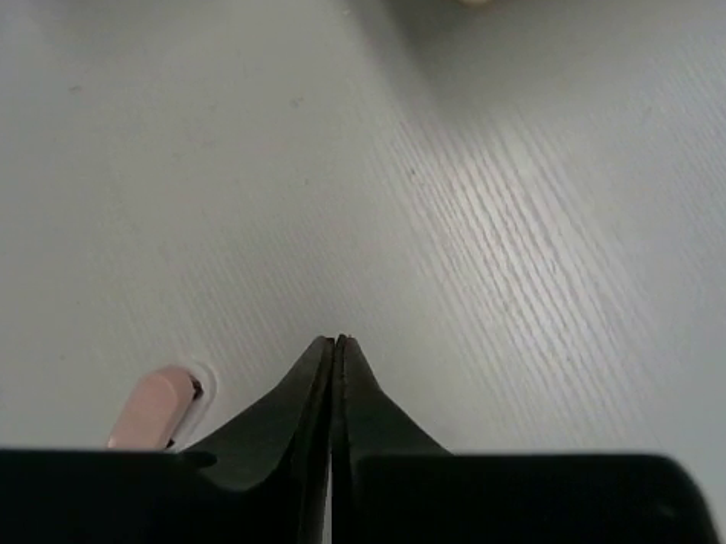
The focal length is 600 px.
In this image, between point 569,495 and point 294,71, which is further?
point 294,71

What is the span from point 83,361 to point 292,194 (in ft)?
0.462

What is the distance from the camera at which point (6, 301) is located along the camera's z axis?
1.048 ft

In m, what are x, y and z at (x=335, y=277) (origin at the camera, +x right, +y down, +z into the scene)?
(-0.014, 0.003, 0.299)

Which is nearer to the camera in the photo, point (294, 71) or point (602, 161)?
point (602, 161)

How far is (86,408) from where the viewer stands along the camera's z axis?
1.015 ft

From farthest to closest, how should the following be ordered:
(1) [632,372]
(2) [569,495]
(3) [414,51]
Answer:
(3) [414,51] > (1) [632,372] > (2) [569,495]

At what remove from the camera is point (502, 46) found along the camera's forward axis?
298 mm

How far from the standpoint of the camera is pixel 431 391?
0.289 m

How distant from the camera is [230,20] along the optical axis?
0.317 metres

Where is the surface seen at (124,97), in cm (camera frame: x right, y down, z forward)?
(-12.8, -9.4, 32.0)

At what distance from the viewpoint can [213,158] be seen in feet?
1.023

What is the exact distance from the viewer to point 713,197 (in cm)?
28.1

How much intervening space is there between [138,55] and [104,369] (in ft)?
0.550

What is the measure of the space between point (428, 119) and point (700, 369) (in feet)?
0.574

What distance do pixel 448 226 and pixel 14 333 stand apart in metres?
0.237

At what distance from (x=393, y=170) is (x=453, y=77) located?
55mm

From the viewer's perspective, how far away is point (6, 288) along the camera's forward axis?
32.0 cm

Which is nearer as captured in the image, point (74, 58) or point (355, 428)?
point (355, 428)

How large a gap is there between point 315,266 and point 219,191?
64 mm

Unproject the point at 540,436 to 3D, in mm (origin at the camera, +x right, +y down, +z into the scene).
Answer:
(84, 78, 282)

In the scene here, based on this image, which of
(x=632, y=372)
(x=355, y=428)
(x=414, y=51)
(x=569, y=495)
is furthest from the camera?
(x=414, y=51)

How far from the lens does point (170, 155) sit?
12.39 inches
